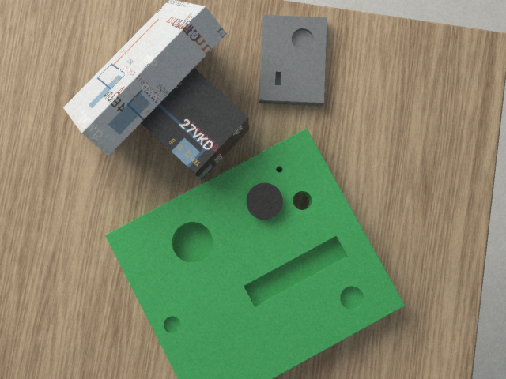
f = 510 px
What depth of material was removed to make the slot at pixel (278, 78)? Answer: Around 0.6 cm.
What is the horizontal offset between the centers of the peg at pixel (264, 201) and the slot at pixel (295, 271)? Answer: Around 6.0 cm.
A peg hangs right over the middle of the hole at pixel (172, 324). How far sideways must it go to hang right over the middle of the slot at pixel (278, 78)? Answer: Around 21.5 cm.
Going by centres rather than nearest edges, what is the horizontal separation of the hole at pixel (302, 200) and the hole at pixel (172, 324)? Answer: Around 14.0 cm.
